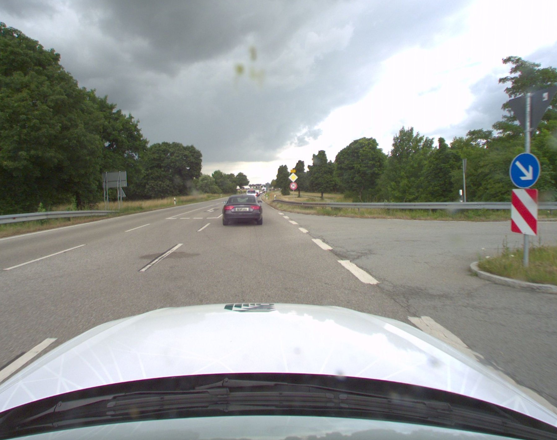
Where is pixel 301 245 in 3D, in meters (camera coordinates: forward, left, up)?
(8.73, -0.57, -0.67)

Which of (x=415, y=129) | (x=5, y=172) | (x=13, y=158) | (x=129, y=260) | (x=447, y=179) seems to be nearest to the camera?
(x=129, y=260)

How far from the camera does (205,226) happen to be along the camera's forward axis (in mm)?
13387

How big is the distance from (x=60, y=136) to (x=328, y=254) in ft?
55.1

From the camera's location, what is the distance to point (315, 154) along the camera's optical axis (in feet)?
214

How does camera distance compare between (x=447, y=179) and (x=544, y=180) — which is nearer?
(x=544, y=180)

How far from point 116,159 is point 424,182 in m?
32.3

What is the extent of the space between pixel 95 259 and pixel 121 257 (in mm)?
547

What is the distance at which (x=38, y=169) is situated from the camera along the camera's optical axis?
15.6 metres

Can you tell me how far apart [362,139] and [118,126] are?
3355 centimetres

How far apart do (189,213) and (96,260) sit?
15009 millimetres

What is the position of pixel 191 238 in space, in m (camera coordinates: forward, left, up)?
(9.80, 2.89, -0.59)

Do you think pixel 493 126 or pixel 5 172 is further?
pixel 493 126

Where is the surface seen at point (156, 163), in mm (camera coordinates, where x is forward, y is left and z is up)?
(47242, 20192, 8970)

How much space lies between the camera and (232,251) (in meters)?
7.87

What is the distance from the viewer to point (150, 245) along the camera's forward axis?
28.0 feet

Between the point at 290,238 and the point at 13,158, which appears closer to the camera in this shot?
the point at 290,238

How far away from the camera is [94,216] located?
57.4 ft

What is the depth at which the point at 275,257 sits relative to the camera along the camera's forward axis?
7.18 meters

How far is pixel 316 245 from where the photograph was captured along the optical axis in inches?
344

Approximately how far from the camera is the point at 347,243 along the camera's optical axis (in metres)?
9.04

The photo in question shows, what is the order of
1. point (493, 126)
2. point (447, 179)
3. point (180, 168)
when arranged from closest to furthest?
1. point (493, 126)
2. point (447, 179)
3. point (180, 168)

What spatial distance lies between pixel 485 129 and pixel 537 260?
78.7 ft
